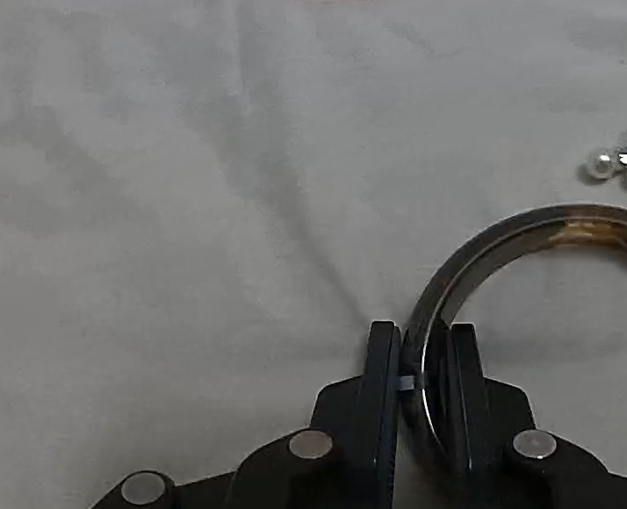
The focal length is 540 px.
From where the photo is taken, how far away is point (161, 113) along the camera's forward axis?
15.7 cm

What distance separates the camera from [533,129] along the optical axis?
123mm

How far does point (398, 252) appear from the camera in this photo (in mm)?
121

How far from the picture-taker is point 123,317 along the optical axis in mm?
134

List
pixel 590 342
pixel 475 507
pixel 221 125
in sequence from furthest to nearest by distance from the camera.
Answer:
pixel 221 125 → pixel 590 342 → pixel 475 507

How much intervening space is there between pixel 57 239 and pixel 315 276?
8.3 cm

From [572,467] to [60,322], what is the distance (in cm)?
12.9

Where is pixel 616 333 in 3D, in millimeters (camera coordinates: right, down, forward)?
(62, 18, 100)

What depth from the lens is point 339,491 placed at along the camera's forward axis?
7.7 centimetres

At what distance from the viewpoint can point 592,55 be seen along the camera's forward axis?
126 mm

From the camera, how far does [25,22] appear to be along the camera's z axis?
209 millimetres

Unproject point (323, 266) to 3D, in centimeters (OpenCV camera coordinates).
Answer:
(0.2, 0.3, 12.4)

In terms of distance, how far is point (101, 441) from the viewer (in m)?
0.123

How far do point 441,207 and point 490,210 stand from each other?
11mm

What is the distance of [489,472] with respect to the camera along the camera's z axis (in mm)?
76

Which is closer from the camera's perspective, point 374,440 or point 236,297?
point 374,440

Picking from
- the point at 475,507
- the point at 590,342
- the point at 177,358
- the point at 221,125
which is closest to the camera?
the point at 475,507

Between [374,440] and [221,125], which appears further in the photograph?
[221,125]

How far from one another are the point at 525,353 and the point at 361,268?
41 millimetres

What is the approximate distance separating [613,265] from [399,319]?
49 millimetres

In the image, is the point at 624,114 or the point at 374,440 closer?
the point at 374,440

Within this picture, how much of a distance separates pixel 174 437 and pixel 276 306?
3.9 centimetres

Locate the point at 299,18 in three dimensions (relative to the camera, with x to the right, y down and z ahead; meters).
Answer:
(-0.007, -0.073, 0.158)
